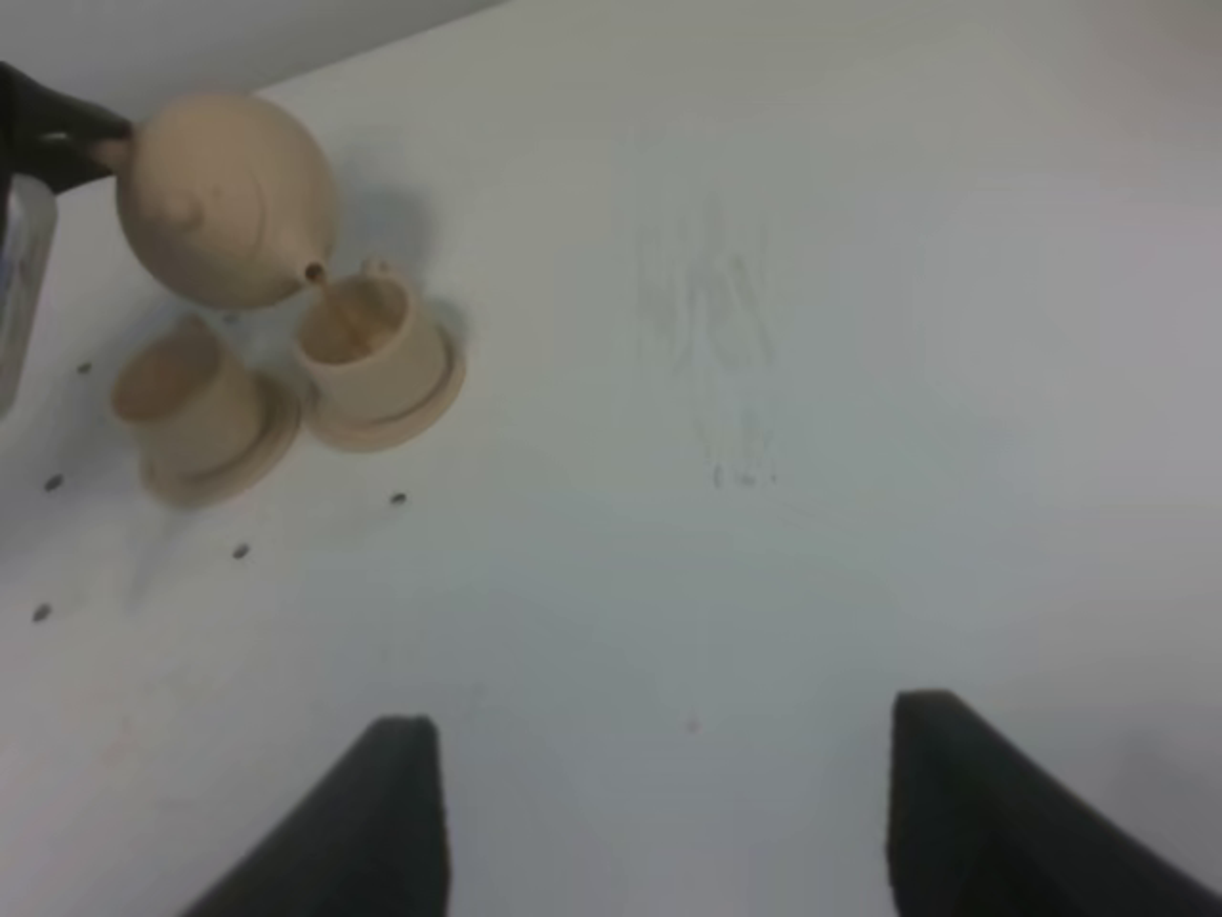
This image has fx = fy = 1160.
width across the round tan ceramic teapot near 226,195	8 centimeters.
